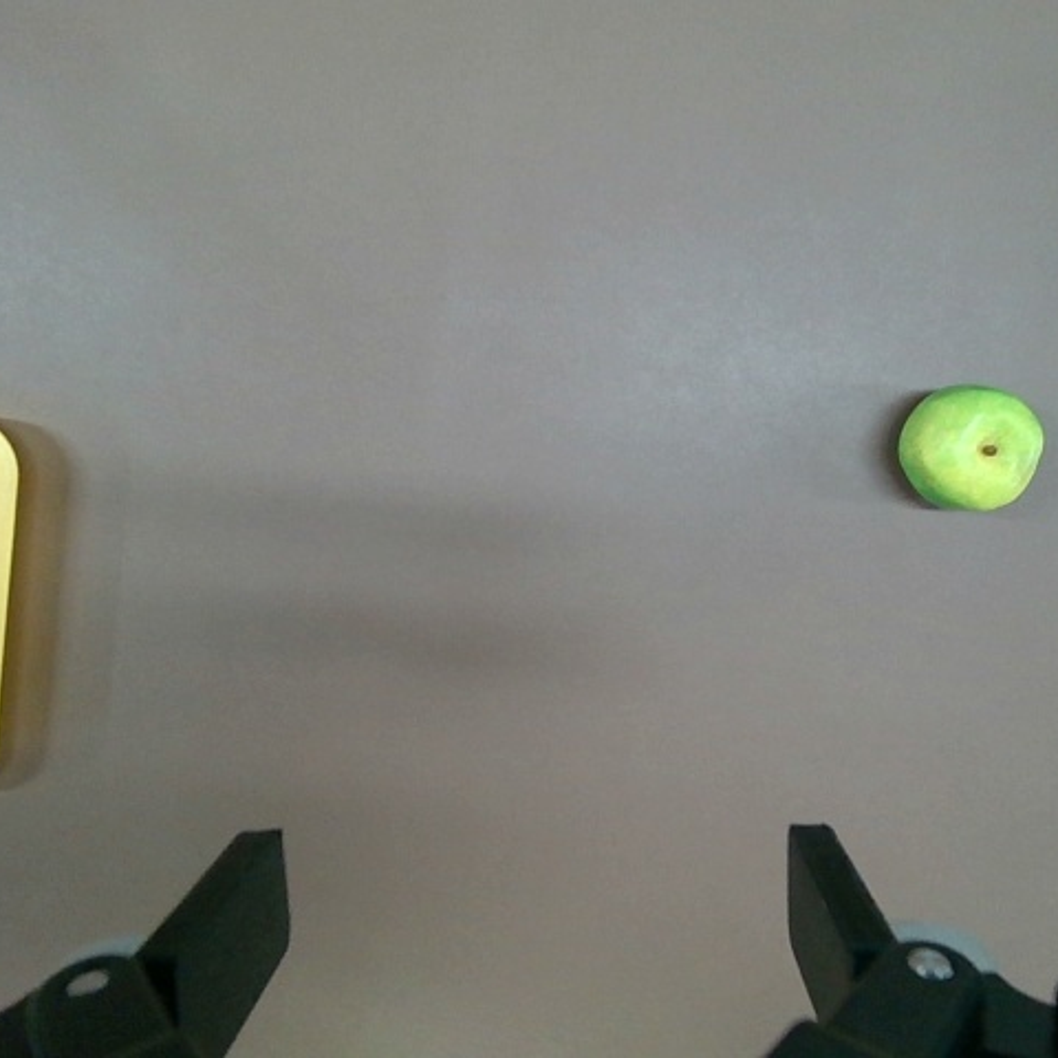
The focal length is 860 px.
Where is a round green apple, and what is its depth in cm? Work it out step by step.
Location: (973, 439)
Edge pixels: (900, 442), (1041, 453)
Apparent span = √((1041 - 900)² + (453 - 442)²) = 141 px
Physical span ≈ 8.3 cm
Depth = focal length × physical span / apparent span = 860 × 8.3 / 141 = 50.6 cm
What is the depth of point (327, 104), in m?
0.550
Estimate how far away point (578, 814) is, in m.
0.614
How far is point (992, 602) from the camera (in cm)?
59.3
